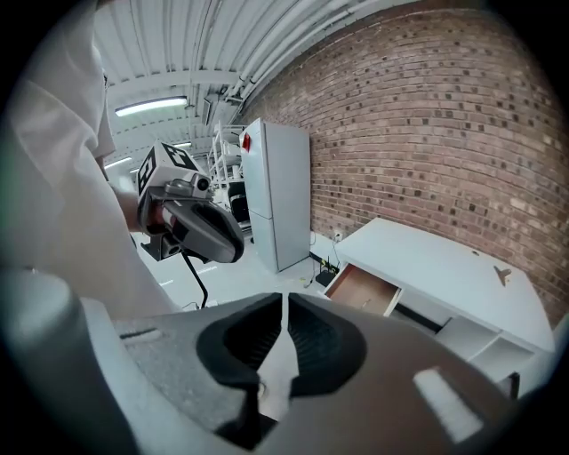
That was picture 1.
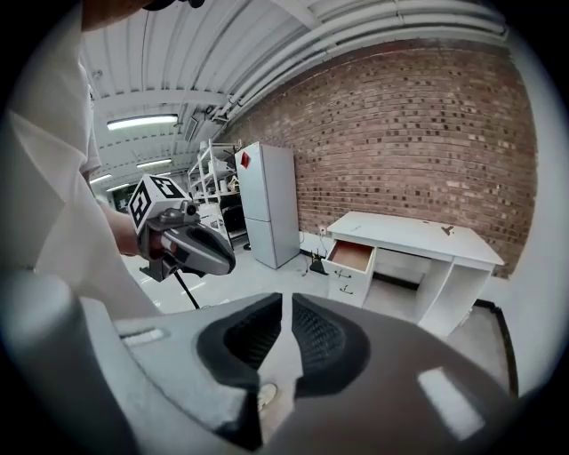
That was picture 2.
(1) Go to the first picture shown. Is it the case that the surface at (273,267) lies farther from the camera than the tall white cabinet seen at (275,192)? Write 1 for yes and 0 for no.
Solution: 1
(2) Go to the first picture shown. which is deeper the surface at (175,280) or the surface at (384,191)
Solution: Of the two, the surface at (175,280) and the surface at (384,191), the farther is the surface at (175,280).
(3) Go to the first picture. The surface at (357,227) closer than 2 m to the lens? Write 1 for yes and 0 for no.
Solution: 1
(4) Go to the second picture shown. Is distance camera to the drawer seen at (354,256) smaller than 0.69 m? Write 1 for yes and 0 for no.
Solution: 0
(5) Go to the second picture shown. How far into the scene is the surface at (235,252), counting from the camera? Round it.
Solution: Measured from the camera, the surface at (235,252) is 2.3 m away.
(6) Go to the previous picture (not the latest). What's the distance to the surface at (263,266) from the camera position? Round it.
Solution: In camera coordinates, the surface at (263,266) has a depth of 1.7 m.
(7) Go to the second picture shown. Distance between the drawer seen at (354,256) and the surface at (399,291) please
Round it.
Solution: From the drawer seen at (354,256) to the surface at (399,291) it is 0.8 m.
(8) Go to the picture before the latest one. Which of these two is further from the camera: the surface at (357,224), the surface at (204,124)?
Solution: Comparing the surface at (204,124) and the surface at (357,224), the more distant object is the surface at (204,124).
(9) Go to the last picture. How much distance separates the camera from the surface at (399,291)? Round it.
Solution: The surface at (399,291) sits 1.1 m from the camera.
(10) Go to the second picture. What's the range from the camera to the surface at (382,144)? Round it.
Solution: Relative to the camera, the surface at (382,144) sits at a depth of 1.0 m.
